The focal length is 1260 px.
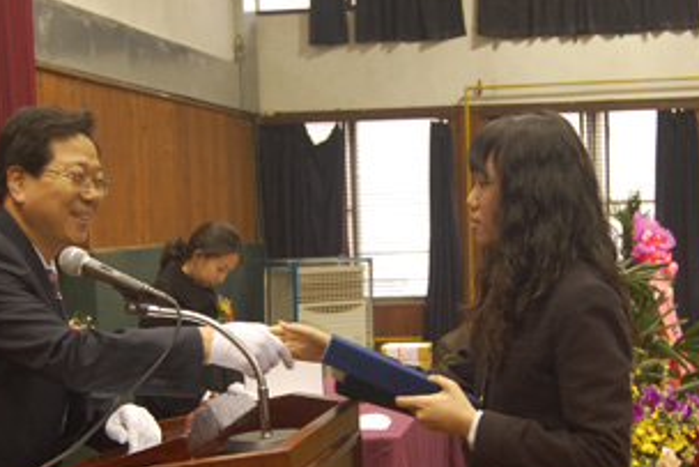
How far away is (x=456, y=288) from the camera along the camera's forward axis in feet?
34.3

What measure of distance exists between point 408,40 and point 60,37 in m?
4.18

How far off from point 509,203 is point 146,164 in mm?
6291

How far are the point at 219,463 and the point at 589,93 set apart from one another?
9093 millimetres

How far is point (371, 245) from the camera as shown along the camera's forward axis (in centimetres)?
1079

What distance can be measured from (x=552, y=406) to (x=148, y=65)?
6.57 metres

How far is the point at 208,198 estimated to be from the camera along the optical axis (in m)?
9.29

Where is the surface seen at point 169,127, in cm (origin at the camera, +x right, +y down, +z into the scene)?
(-121, -71, 853)

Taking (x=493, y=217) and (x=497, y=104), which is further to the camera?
(x=497, y=104)

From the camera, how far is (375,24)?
10.5 meters

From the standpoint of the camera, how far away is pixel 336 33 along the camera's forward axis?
34.7ft

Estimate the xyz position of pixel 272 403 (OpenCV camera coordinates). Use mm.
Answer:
(-125, 276, 2036)

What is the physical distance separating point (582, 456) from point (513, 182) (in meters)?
0.43

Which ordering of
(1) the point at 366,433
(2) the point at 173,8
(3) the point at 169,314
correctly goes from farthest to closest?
(2) the point at 173,8, (1) the point at 366,433, (3) the point at 169,314

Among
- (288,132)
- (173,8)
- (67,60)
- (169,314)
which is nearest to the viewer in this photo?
(169,314)

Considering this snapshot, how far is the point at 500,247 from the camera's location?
6.45 ft

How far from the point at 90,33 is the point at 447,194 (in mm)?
3994

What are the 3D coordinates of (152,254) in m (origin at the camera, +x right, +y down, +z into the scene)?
(-1.20, 0.13, 7.75)

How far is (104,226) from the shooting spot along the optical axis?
7.27m

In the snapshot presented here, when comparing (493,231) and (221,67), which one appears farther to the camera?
(221,67)

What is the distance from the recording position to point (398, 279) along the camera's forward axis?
1074 cm

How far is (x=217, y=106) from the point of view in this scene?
31.7 ft

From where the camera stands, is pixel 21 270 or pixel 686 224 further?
pixel 686 224
